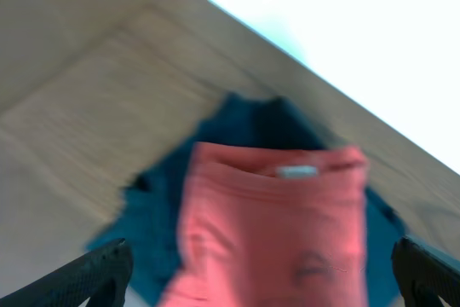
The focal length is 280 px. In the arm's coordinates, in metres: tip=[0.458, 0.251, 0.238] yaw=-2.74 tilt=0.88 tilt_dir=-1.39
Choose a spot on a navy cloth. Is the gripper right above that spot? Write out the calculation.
Navy cloth: pixel (250, 124)
Spot straight below the gripper: (208, 263)
Offset right in the image ≈ 0.046 m
Offset up in the image ≈ 0.188 m
Image right, in the arm's axes = (cos(yaw), sin(yaw)) = (cos(-2.74), sin(-2.74)) = (-0.920, -0.391)
Image up, in the arm's axes = (-sin(yaw), cos(yaw)) = (0.391, -0.920)
Move = offset right × image right + offset up × image up = 0.046 × (-0.920, -0.391) + 0.188 × (0.391, -0.920) = (0.031, -0.191) m
Target = tip + move = (0.458, 0.251) + (0.031, -0.191) = (0.489, 0.060) m
Length of the move = √(0.031² + (-0.191)²) = 0.193 m
Lined up (within 0.02 m)? 0.193 ≥ 0.02, so no
